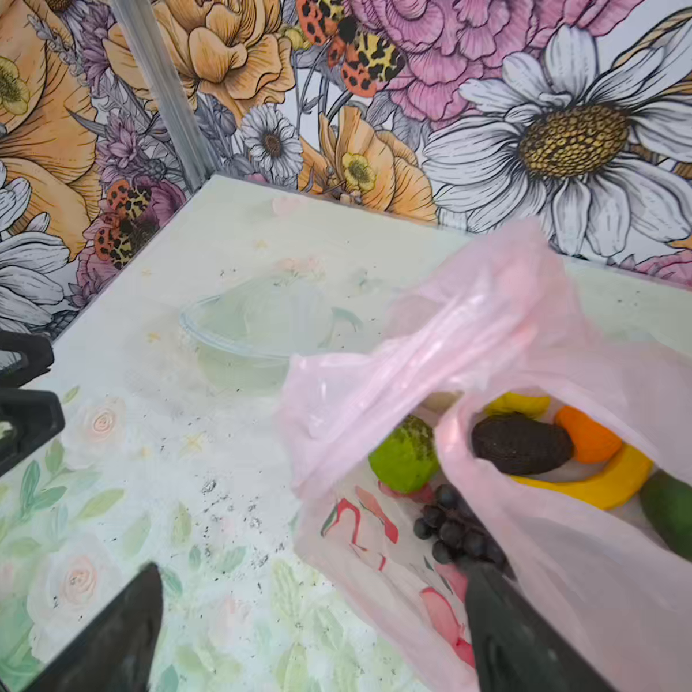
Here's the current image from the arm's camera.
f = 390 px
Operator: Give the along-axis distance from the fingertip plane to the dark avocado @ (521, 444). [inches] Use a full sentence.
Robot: The remaining forward travel before the fingers are even with the dark avocado @ (521, 444) is 9.1 inches.
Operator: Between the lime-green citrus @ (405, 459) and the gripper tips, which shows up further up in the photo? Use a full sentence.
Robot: The lime-green citrus @ (405, 459) is further up in the photo.
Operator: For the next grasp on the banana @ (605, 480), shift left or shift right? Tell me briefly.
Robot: The banana @ (605, 480) is positioned to the gripper's right.
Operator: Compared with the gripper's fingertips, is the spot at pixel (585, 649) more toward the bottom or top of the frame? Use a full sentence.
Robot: The spot at pixel (585, 649) is closer to the bottom edge than the gripper's fingertips.
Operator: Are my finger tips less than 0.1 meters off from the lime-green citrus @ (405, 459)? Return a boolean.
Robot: False
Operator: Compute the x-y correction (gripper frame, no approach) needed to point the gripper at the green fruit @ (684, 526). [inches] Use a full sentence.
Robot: It's 11.9 inches to the right and 6.3 inches down in the gripper's frame.
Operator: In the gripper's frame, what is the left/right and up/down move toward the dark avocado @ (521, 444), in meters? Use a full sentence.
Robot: The gripper should go 0.198 meters to the right and 0.139 meters down.
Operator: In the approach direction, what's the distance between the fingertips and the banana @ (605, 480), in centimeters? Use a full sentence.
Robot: Looking down the gripper's axis, the fingertips are behind the banana @ (605, 480) by 20.8 centimeters.
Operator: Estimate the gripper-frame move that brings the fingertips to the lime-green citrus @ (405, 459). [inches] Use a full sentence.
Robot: Go 3.5 inches to the right, 5.9 inches down and 8.9 inches forward.
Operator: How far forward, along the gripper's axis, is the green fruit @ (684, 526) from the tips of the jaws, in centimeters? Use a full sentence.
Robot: The along-axis distance from the fingertips to the green fruit @ (684, 526) works out to 16.1 centimeters.
